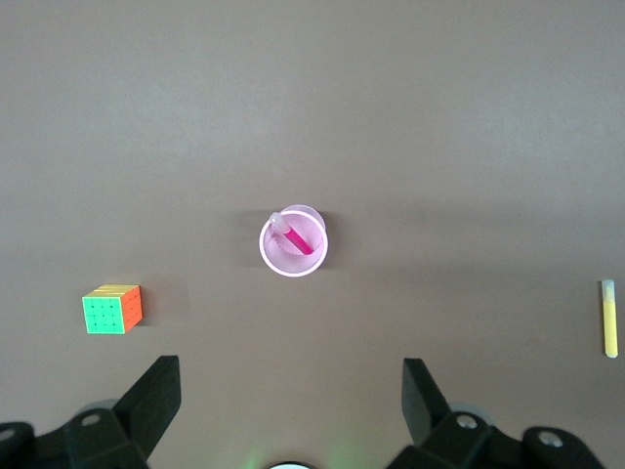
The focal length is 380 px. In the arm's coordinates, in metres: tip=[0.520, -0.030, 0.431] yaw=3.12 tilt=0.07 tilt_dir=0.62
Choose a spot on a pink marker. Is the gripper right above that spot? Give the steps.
Pink marker: pixel (278, 224)
Spot straight below the gripper: (322, 251)
Gap right in the image: about -0.055 m
Gap up in the image: about 0.039 m
Image right, in the arm's axes = (cos(yaw), sin(yaw)) = (cos(3.12), sin(3.12)) = (-1.000, 0.022)
Image up, in the arm's axes = (-sin(yaw), cos(yaw)) = (-0.022, -1.000)
Move = gap right * image right + gap up * image up = -0.055 * (-1.000, 0.022) + 0.039 * (-0.022, -1.000) = (0.054, -0.040) m
Goal = tip + move = (0.520, -0.030) + (0.054, -0.040) = (0.574, -0.070) m
Distance to move = sqrt(0.054^2 + (-0.040)^2) = 0.067 m
Lined up (within 0.02 m)? 0.067 >= 0.02, so no
